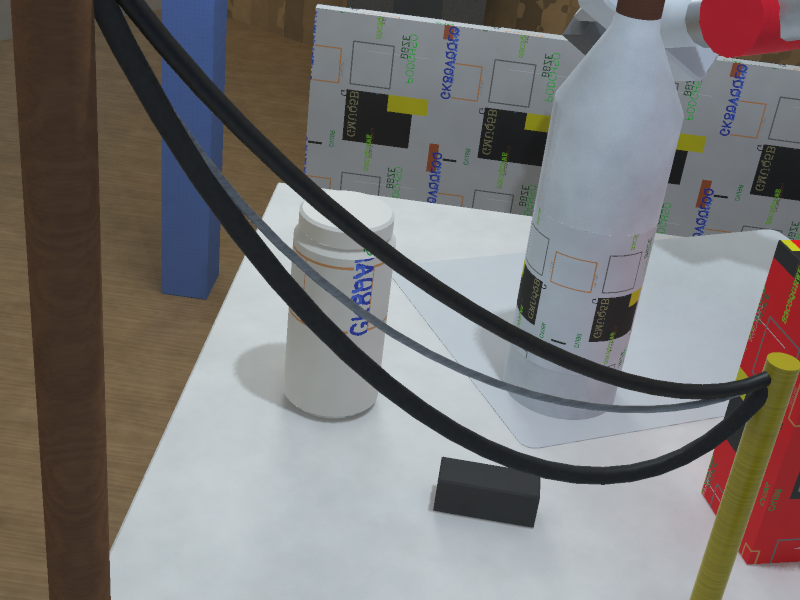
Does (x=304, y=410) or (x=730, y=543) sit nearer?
(x=730, y=543)

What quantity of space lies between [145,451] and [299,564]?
1.364m

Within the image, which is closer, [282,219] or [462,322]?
[462,322]

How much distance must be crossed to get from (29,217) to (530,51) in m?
1.052

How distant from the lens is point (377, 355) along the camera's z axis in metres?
0.796

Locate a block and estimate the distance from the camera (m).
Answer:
(487, 492), 0.717 m

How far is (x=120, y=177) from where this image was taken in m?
2.954

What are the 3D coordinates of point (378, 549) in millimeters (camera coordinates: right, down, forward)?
(-13, 155, 694)

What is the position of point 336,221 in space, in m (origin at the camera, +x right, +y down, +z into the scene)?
(-0.023, -0.029, 0.409)

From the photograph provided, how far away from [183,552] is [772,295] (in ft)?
1.286

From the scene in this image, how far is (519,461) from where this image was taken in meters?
0.502

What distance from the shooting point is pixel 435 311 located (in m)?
0.957

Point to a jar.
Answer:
[359,280]

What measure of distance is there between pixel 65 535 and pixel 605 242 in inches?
17.60

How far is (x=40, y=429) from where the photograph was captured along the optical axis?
412 millimetres

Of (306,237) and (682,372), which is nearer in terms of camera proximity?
(306,237)

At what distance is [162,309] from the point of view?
7.873 feet

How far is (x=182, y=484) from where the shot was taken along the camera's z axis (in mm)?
728

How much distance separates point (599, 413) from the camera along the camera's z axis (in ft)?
2.774
